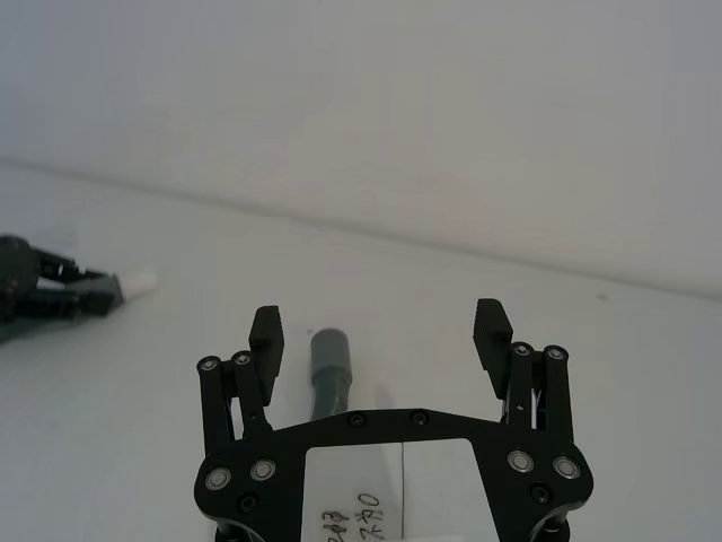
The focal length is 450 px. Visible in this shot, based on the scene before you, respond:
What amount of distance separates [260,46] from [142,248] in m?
0.229

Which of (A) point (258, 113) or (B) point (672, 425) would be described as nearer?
(B) point (672, 425)

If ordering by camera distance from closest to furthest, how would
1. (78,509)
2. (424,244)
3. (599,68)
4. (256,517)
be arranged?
(256,517), (78,509), (599,68), (424,244)

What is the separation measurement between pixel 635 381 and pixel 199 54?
0.479 metres

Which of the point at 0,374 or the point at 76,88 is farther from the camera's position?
the point at 76,88

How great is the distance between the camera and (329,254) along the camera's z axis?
468 millimetres

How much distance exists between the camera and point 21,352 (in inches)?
12.97

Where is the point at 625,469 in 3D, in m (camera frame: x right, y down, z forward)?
(0.160, 0.121, 0.267)

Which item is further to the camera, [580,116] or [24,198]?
[24,198]

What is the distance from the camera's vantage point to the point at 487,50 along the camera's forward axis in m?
0.358

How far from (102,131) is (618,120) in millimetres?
535

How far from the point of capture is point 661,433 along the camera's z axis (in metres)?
0.290

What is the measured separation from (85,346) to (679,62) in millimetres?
502

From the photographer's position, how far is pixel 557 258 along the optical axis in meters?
0.437

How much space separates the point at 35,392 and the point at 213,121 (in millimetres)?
304

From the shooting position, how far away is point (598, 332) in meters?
0.374

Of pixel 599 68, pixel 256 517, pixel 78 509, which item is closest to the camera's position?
pixel 256 517

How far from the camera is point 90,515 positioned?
0.791 ft

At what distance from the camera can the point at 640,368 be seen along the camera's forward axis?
0.340m

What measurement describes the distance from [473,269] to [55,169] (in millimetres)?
533

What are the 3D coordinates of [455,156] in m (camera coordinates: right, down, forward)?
(0.087, -0.108, 0.417)

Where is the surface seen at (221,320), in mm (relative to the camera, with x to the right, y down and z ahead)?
(-122, 42, 381)

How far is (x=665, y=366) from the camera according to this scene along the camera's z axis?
0.343 metres
